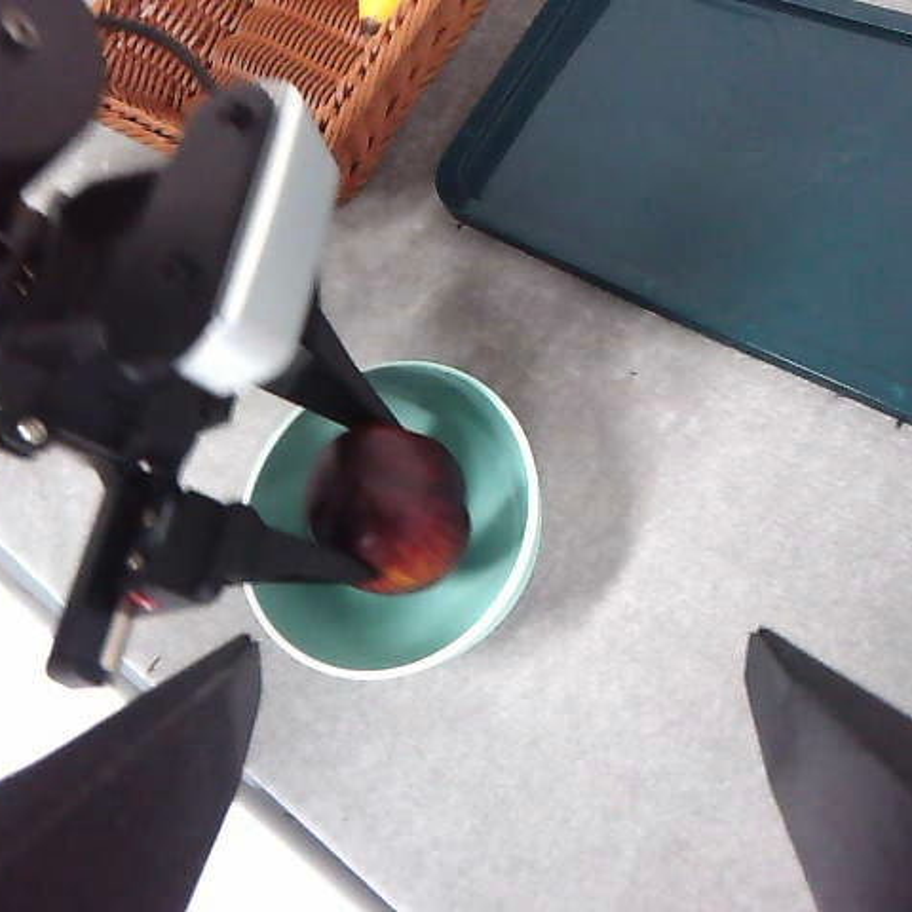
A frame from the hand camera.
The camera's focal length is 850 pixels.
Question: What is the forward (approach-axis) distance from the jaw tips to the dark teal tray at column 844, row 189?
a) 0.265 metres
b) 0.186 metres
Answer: a)

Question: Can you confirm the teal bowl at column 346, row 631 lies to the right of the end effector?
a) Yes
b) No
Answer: b)

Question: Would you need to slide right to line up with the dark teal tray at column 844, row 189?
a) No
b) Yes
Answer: b)

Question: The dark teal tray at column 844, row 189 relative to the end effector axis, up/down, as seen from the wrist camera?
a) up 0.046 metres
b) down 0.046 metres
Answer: a)

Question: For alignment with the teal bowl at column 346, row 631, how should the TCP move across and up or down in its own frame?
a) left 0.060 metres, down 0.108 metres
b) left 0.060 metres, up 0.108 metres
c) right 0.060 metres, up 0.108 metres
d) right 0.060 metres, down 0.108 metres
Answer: a)

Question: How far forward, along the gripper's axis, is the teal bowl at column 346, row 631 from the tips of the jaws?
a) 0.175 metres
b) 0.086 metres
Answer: a)

